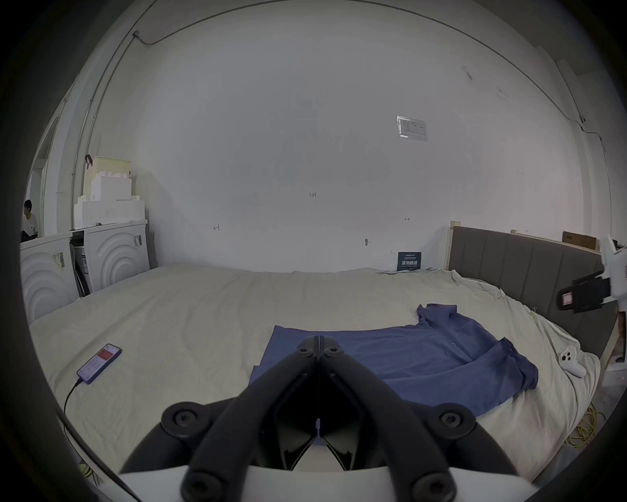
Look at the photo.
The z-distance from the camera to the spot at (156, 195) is 116.8 cm.
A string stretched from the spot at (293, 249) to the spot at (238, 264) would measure 39.1 cm.
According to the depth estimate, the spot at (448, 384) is 28.3 cm from the camera.
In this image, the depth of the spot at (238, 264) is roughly 124.1 cm.
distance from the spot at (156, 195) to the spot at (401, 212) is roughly 180.0 cm
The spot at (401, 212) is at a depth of 114.8 cm.
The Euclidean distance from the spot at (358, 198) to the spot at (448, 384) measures 105.4 cm.
